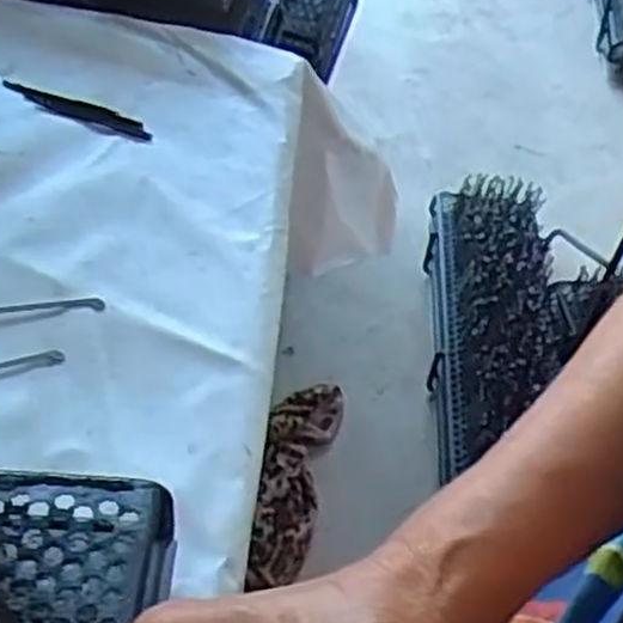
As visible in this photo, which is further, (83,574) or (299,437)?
(299,437)

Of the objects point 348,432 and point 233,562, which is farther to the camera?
point 348,432

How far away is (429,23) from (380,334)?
0.843 meters

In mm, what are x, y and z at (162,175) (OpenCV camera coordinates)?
(-102, -93, 643)

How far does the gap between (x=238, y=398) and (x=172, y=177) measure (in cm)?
19.8

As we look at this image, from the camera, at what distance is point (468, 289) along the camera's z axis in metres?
1.188

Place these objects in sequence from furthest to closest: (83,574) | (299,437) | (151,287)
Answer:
(299,437) > (151,287) > (83,574)

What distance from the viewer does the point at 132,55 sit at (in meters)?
0.735

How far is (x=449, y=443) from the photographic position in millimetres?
1086

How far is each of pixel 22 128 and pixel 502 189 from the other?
0.828m

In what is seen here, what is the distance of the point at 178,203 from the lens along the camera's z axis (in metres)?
0.622

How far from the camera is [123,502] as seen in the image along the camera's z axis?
1.223 ft

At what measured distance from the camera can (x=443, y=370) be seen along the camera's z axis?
1149 mm

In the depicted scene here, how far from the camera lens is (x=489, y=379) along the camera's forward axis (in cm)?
109.1

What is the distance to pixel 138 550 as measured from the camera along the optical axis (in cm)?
35.8

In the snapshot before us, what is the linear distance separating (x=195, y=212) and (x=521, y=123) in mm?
1150

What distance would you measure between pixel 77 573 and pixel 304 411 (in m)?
0.817

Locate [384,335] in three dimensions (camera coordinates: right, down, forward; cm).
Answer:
(10.0, 3.3, 128.4)

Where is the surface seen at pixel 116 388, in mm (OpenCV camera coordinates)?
(-108, 43, 518)

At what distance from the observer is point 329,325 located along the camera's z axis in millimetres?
1280

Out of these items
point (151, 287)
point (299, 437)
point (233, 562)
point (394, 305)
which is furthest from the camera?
point (394, 305)

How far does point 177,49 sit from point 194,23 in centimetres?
3.3
